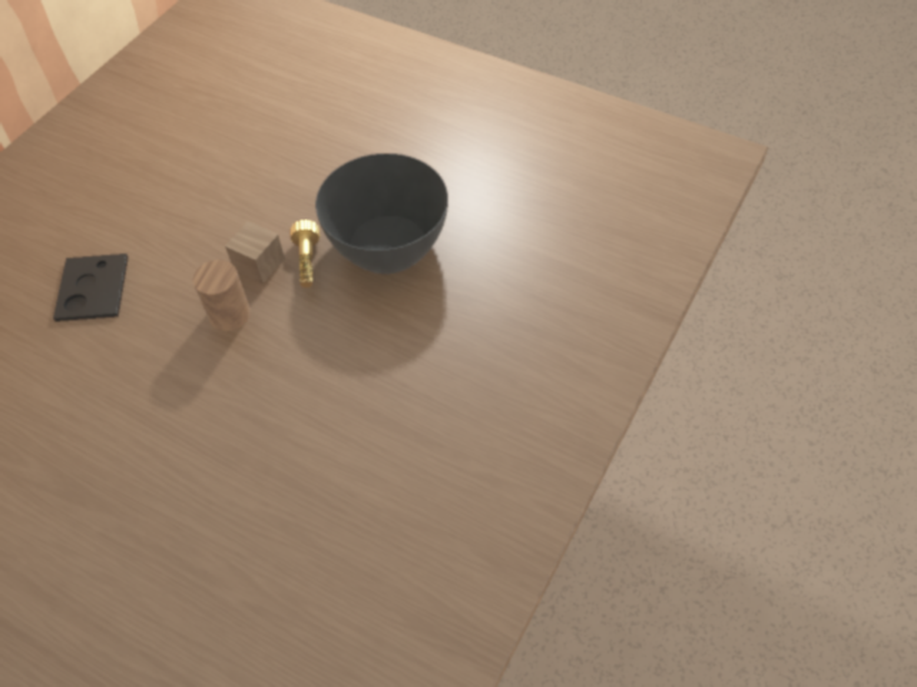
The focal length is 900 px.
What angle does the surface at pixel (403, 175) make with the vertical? 17°.
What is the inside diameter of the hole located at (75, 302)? 2.8 cm.
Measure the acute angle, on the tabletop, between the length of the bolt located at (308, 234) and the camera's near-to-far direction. 5°.
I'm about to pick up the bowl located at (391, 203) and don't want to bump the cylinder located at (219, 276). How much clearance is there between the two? 11.6 cm.
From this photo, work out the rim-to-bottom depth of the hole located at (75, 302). 0.6 cm.
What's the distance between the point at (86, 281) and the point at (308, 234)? 29.3 cm.
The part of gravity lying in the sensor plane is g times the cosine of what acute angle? 55°.
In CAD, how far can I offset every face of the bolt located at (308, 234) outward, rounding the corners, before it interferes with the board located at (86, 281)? 21.8 cm.
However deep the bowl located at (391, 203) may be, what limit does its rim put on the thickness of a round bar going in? 16.4 cm.
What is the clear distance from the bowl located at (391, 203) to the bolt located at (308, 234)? 2.1 cm.
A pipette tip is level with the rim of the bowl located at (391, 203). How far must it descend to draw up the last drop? 8.4 cm.
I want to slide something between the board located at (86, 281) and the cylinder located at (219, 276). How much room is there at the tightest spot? 11.4 cm.
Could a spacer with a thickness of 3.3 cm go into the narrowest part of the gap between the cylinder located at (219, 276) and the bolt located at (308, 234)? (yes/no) Yes.
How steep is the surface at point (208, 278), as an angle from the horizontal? 0°.
